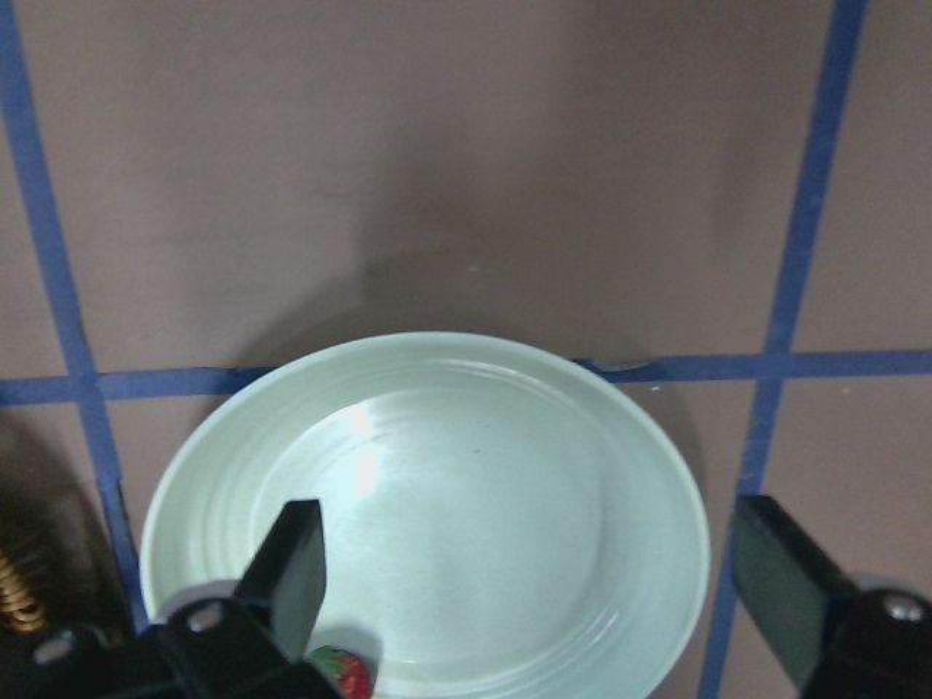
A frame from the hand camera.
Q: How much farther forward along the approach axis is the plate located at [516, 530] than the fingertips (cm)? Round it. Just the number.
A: 9
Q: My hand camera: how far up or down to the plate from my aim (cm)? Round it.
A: down: 5
